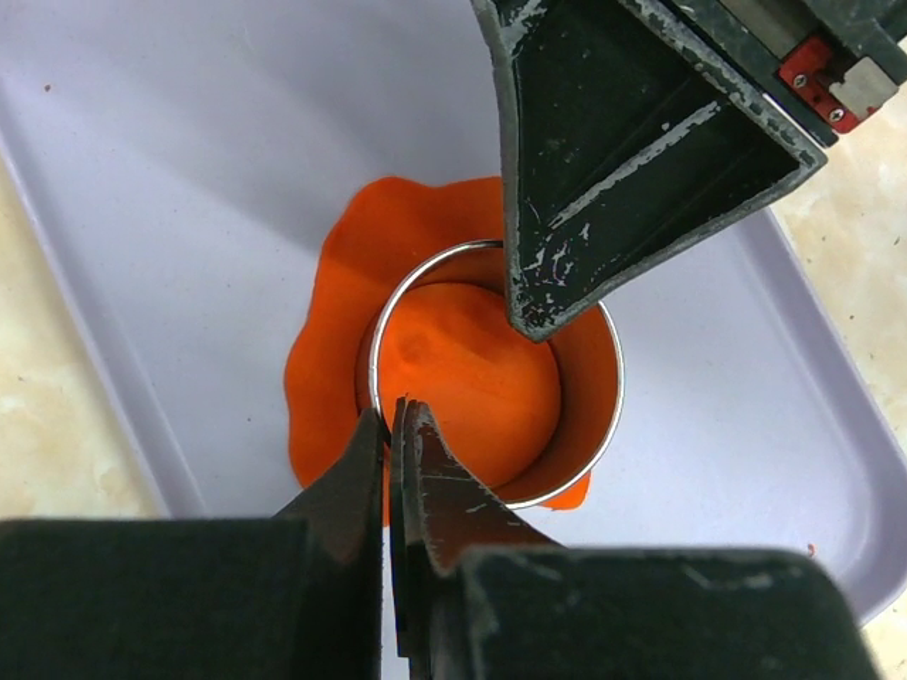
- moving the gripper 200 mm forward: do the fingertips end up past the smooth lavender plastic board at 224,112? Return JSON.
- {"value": true}
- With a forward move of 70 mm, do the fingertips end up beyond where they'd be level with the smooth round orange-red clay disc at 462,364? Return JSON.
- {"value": true}
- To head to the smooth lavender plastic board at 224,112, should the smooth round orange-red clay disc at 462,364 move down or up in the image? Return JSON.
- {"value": "up"}
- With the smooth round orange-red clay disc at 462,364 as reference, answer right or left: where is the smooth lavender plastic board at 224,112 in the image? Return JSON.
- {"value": "left"}
